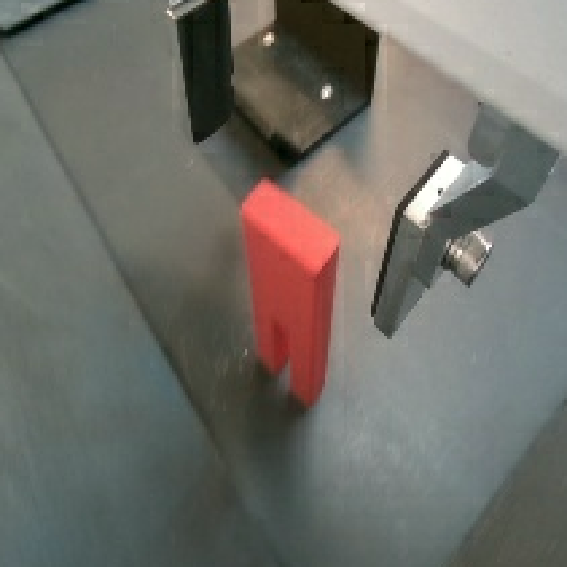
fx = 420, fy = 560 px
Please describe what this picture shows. A red block with a slot in its lower end stands upright on a grey surface, with gripper fingers and a black bracket-like part nearby.
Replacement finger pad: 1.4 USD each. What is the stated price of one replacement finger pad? 1.4 USD
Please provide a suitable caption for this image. An upright red slotted block near a robotic gripper.
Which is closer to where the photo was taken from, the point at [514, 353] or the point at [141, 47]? the point at [514, 353]
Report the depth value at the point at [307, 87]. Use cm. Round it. about 35 cm
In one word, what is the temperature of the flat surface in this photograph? Unknown
